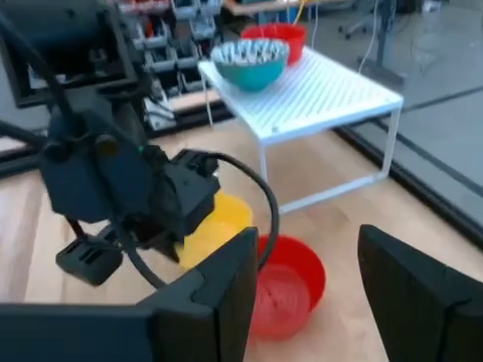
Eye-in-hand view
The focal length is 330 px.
Image-space vertical direction needed to move the speckled bowl seen at (247, 66) onto the red bowl seen at (291, 278): up or down?
A) up B) down
Answer: B
Pick one: which is farther from the gripper's fingertips, the white perforated metal rack seen at (320, 97) or the yellow bowl seen at (228, 205)?
A) the white perforated metal rack B) the yellow bowl
Answer: A
Determine if the white perforated metal rack seen at (320, 97) sits right or left of the speckled bowl seen at (247, 66) in the picture.
A) left B) right
Answer: B
Would going 60 cm forward take the gripper's fingertips beyond the red bowl seen at (291, 278)?
A) Yes B) No
Answer: A
Does a 80 cm forward stroke of the gripper leave the fingertips short of the speckled bowl seen at (247, 66)?
A) No B) Yes
Answer: A
